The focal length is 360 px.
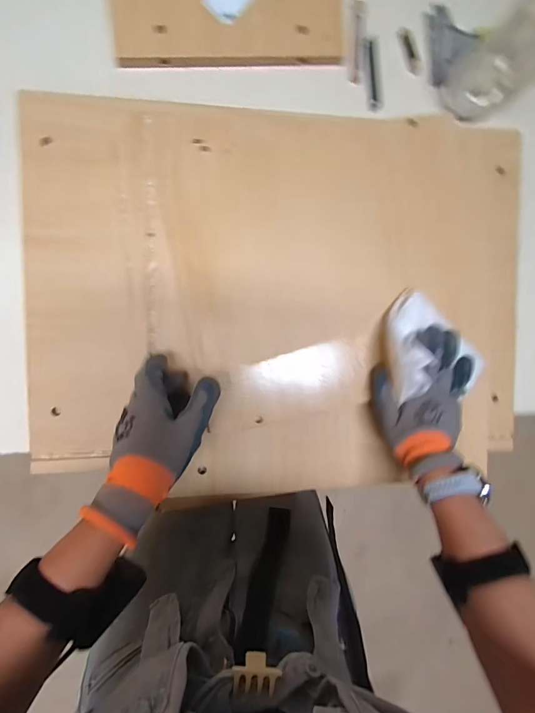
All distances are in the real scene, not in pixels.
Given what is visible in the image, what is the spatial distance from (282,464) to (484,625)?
0.805ft

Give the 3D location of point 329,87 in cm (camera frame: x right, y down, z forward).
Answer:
(8.6, -37.8, 50.9)

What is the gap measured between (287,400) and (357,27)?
1.715ft

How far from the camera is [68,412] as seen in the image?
1.559 ft

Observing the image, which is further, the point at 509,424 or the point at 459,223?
the point at 509,424

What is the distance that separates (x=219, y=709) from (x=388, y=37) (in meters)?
0.773

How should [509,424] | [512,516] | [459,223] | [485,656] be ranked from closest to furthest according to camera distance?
1. [485,656]
2. [459,223]
3. [509,424]
4. [512,516]

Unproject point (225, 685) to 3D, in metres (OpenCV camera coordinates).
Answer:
(-0.031, 0.246, 0.271)

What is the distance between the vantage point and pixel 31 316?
1.471 feet

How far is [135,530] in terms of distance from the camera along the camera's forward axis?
298 mm

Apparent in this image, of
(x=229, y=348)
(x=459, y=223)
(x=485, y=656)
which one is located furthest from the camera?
(x=459, y=223)

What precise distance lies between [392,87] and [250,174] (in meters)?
0.276

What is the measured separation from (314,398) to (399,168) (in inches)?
12.04

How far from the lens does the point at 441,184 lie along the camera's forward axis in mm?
462

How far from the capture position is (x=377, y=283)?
45.4 cm

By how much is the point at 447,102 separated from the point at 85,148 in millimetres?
502

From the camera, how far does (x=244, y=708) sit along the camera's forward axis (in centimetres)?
26.7

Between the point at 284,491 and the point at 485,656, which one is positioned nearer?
the point at 485,656

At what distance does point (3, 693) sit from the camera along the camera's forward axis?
0.801ft

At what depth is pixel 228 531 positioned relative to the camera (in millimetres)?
605

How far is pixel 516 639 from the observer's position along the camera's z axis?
290 millimetres

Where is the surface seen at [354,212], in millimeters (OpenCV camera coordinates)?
(108, -178, 449)
